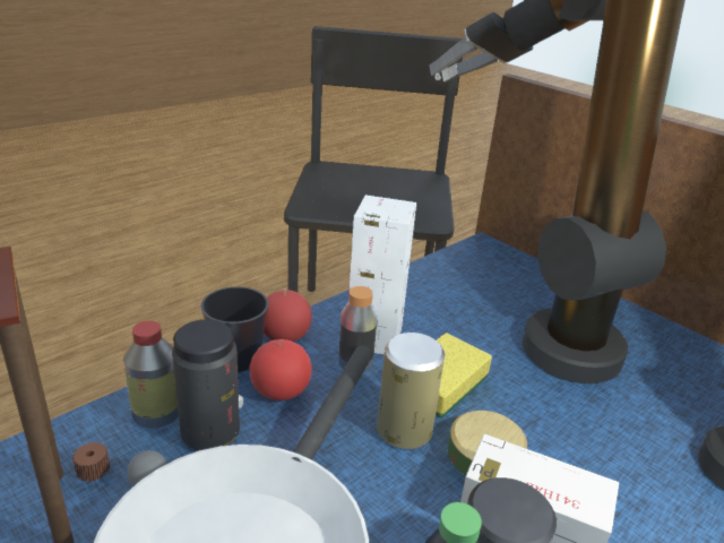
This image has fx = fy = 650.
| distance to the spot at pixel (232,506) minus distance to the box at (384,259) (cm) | -16 |
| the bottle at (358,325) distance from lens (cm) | 81 |
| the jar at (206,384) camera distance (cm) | 66 |
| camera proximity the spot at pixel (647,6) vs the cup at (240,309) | spot at pixel (647,6) |
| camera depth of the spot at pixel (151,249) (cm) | 237 |
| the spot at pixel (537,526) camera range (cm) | 53 |
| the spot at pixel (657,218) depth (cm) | 98 |
